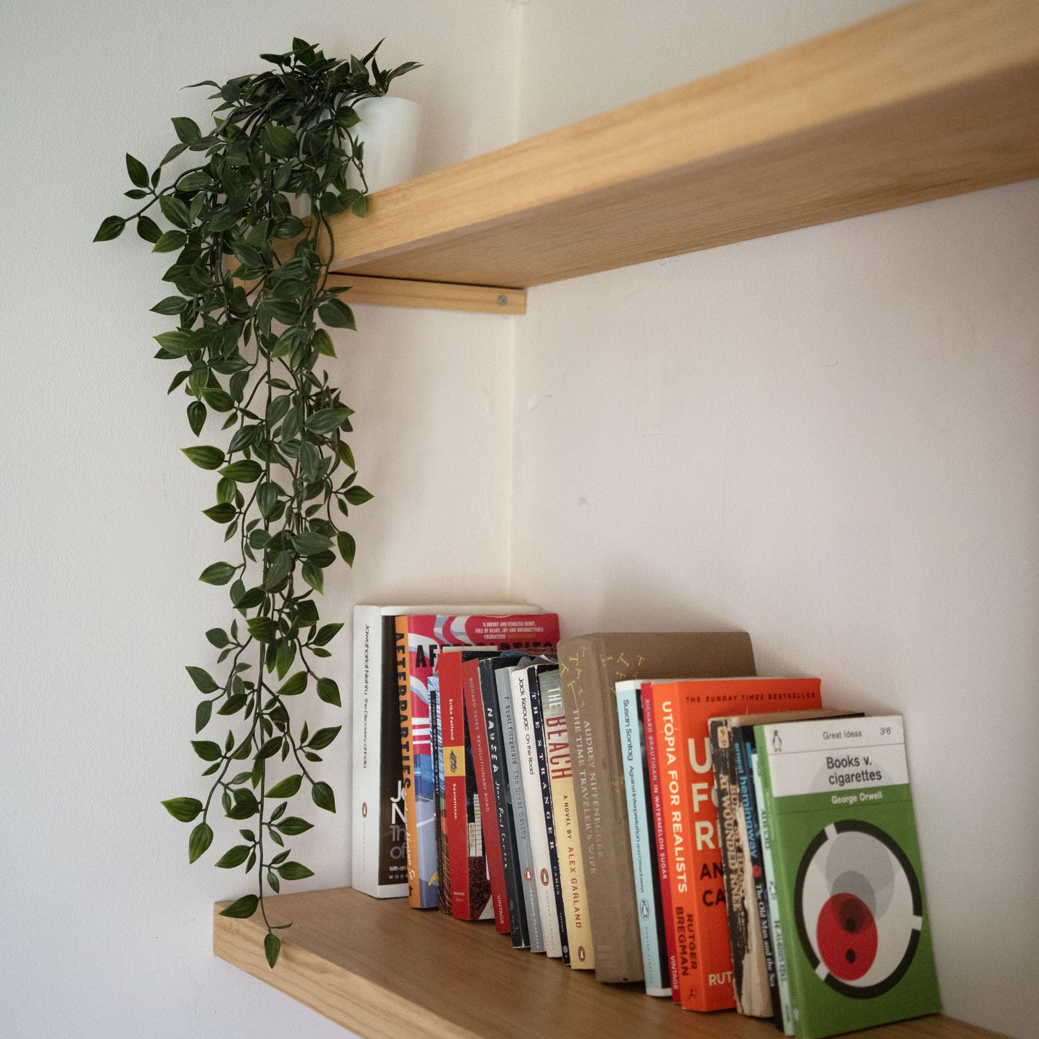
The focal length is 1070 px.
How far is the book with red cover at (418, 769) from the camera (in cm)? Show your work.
Edges: (420, 615), (431, 908)
Real size ~ 30.0 cm
Apparent size = sqrt((431 - 420)**2 + (908 - 615)**2) = 293 px
Distance from the camera = focal length * real size / apparent size = 1070 * 30.0 / 293 = 109.6 cm
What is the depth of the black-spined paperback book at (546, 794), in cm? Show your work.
Edges: (550, 664), (561, 958)
Real size ~ 25.8 cm
Apparent size = sqrt((561 - 550)**2 + (958 - 664)**2) = 294 px
Distance from the camera = focal length * real size / apparent size = 1070 * 25.8 / 294 = 93.9 cm
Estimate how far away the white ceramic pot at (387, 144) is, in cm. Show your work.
Edges: (385, 95), (385, 188)
Real size ~ 9.0 cm
Apparent size = 188 - 95 = 93 px
Distance from the camera = focal length * real size / apparent size = 1070 * 9.0 / 93 = 103.5 cm
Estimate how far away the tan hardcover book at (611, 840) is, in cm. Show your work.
Edges: (607, 631), (640, 981)
Real size ~ 28.6 cm
Apparent size = sqrt((640 - 607)**2 + (981 - 631)**2) = 352 px
Distance from the camera = focal length * real size / apparent size = 1070 * 28.6 / 352 = 86.9 cm
